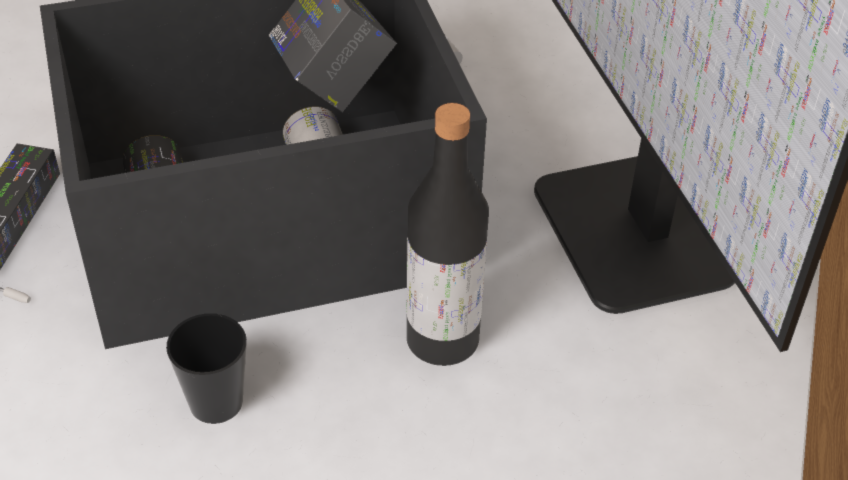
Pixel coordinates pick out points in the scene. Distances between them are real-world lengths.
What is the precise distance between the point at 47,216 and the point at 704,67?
0.745m

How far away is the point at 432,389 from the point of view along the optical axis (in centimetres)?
126.8

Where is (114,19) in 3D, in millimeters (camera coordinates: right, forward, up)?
(-333, 1362, 237)

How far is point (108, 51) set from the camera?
138.8 centimetres

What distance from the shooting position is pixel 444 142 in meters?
1.108

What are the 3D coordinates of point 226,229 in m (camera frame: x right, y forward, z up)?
(-0.192, 1.227, 0.010)

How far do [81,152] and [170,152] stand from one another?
0.112 meters

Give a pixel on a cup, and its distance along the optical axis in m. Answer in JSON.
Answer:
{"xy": [209, 353], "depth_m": 1.241}

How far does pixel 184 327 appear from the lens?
1.207m

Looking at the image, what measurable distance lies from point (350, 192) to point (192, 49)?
1.009ft

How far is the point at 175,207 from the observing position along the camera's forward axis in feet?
3.900

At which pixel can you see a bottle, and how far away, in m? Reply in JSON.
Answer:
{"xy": [446, 249], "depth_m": 1.168}

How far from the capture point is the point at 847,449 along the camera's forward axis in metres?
2.045

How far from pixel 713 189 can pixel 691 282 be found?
0.619 feet

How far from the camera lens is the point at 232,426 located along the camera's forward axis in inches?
48.51

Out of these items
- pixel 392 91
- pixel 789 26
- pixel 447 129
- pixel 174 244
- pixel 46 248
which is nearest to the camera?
pixel 789 26

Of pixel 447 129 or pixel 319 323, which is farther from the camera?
pixel 319 323

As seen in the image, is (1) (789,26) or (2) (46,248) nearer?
(1) (789,26)

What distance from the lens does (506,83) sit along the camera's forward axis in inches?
63.52
